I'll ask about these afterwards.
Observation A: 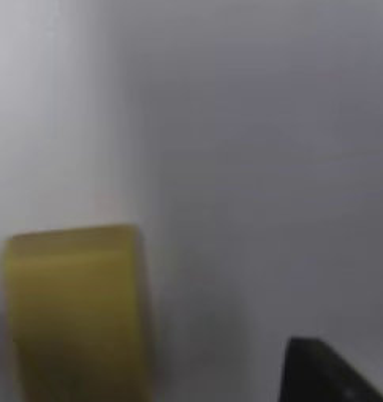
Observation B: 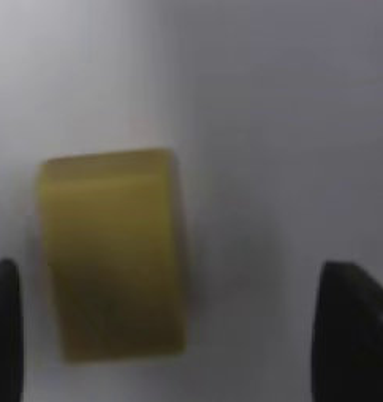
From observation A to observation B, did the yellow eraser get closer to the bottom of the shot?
No.
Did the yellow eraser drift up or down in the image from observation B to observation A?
Down.
